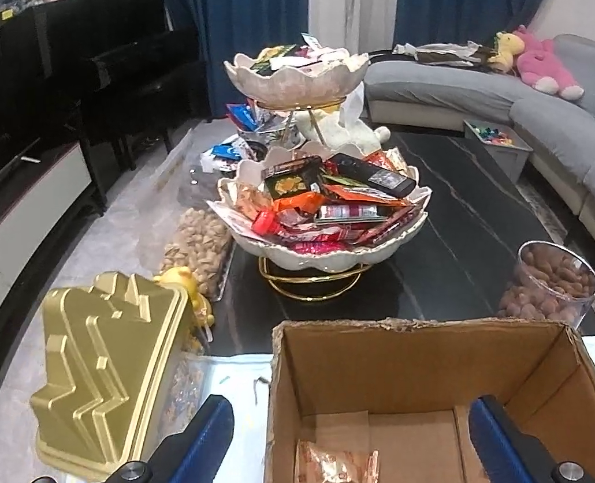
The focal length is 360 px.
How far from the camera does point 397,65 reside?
166.4 cm

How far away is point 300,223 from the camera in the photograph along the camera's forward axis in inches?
16.46

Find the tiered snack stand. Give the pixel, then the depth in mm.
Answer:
(323, 218), 403 mm

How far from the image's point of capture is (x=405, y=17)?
2.000m

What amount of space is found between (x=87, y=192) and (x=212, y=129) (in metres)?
1.062

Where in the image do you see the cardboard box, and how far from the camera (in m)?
[430,357], 0.247 m

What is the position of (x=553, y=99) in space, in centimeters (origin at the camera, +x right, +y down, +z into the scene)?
(133.6, -86.6, 147.4)

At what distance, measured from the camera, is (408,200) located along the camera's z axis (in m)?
0.431

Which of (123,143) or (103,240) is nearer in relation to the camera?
(103,240)

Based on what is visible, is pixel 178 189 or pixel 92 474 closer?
pixel 92 474

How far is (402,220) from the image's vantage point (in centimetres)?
40.8

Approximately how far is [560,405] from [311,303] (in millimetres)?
318

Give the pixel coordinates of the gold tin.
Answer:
(101, 374)

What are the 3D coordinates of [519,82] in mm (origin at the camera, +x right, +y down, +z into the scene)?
(1235, -1012, 1655)

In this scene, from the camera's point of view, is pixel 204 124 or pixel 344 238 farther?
pixel 204 124

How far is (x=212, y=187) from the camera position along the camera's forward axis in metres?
0.529

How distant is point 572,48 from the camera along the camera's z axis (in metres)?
1.597

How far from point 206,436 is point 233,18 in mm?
2493

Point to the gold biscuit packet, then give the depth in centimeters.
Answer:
(334, 480), 22.8 centimeters

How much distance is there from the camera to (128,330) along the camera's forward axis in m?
0.267

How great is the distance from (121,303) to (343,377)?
0.654 ft
